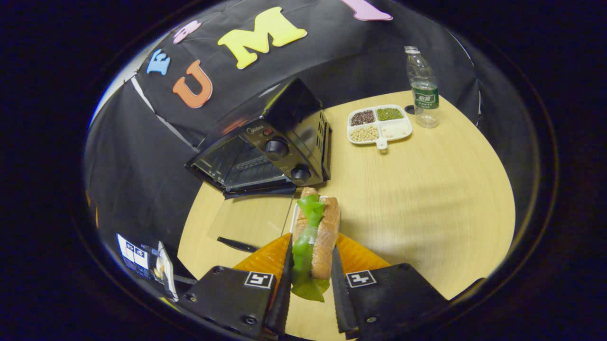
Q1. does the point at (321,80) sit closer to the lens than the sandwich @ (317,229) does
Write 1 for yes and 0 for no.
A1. 0

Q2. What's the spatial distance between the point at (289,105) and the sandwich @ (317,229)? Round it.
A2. 22 cm

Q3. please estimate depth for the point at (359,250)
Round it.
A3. 10 cm

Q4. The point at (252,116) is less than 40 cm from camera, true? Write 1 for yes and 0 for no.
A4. 1

